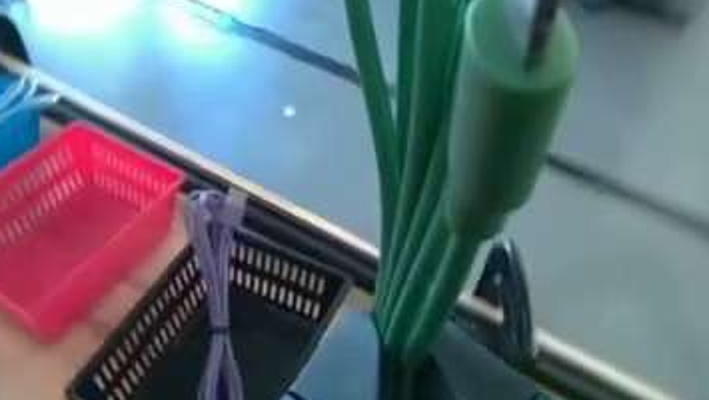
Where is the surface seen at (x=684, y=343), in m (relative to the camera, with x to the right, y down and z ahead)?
(0.767, 0.334, 1.505)

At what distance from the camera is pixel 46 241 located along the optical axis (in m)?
0.49

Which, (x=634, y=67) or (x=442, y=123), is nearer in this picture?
(x=442, y=123)

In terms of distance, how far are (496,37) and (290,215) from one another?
44.6 centimetres

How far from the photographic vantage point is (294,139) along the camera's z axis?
1.88 meters

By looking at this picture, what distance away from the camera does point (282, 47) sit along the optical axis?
7.258 ft

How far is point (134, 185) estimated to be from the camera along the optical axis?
502mm

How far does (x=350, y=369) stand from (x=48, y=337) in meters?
0.41

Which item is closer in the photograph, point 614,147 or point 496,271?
point 496,271

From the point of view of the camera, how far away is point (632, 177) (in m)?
1.91

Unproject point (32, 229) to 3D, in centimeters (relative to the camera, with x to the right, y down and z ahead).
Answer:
(-24.6, 2.2, 48.6)

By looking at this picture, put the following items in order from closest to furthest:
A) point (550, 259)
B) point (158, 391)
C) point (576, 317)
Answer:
1. point (158, 391)
2. point (576, 317)
3. point (550, 259)

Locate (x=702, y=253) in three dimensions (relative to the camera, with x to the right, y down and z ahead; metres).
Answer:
(0.918, 0.141, 1.717)

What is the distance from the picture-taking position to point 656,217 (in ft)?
5.90

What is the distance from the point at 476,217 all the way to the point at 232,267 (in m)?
0.40

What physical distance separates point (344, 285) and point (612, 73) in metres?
2.13

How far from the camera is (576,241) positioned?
66.97 inches

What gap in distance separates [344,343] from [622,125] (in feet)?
7.17

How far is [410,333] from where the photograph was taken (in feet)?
0.29

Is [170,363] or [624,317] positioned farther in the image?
[624,317]

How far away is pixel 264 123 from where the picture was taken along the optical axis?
192.5 centimetres

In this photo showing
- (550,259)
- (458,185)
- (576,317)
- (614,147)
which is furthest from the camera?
(614,147)

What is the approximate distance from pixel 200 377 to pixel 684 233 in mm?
1678
